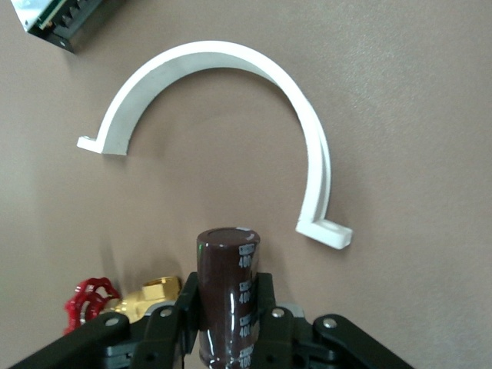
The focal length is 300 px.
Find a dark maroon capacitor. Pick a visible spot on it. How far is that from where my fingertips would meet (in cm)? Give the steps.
Where the fingertips would meet: at (229, 300), depth ≈ 16.4 cm
Dark maroon capacitor: at (226, 250), depth ≈ 12.6 cm
Forward = object depth − fingertip depth = 12.6 − 16.4 = -3.8 cm
Right of the fingertips ≈ 0.1 cm
Down from the fingertips ≈ -3.6 cm
Straight-line distance = √(forward² + right² + down²) = √((-3.8)² + 0.1² + (-3.6)²) = 5.2 cm
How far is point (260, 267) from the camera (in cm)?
18.8
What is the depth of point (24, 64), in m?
0.265
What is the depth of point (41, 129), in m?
0.259
